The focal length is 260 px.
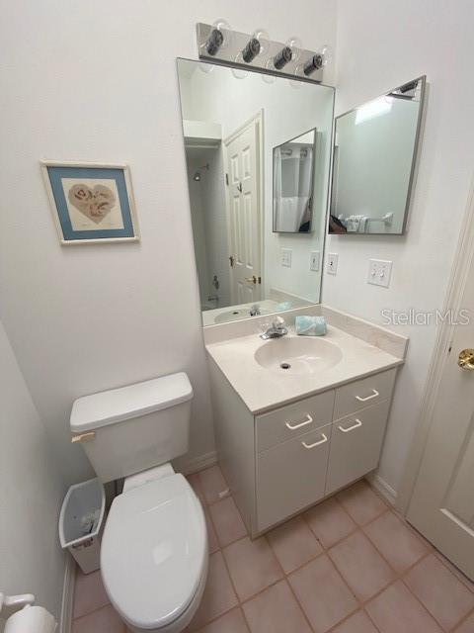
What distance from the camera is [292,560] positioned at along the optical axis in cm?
118

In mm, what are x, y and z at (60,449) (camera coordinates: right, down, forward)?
(-826, 622, 1218)

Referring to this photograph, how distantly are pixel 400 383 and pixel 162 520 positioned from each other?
1143mm

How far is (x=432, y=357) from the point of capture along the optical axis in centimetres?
105

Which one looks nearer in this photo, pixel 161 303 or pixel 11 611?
pixel 11 611

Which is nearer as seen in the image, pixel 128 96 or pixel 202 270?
pixel 128 96

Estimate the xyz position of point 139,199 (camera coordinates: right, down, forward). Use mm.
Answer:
(-387, -465, 1033)

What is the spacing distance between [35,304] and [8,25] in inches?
33.4

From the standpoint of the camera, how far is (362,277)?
128cm

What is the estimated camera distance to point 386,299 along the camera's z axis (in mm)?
1182

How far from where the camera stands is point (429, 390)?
3.55 feet

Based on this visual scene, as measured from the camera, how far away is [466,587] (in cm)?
106

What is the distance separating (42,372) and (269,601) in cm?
132

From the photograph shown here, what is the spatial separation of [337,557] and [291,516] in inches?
9.3

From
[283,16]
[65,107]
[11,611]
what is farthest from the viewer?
[283,16]

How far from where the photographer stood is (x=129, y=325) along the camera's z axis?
1173 millimetres

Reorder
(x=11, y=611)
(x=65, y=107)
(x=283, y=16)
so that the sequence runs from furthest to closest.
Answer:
(x=283, y=16), (x=65, y=107), (x=11, y=611)

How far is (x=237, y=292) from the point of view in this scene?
1413mm

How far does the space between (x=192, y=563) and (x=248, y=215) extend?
4.70 ft

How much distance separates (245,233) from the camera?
138 centimetres

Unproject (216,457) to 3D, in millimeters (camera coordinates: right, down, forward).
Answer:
(-128, 888, 1641)

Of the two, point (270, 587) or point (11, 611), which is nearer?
point (11, 611)

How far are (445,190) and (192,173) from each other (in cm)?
95
